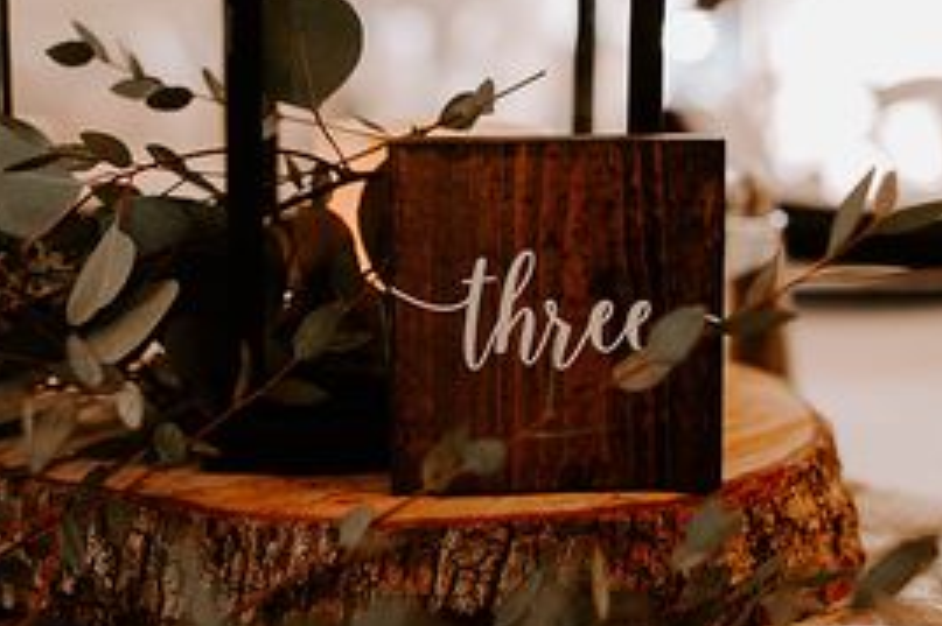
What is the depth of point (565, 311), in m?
0.55
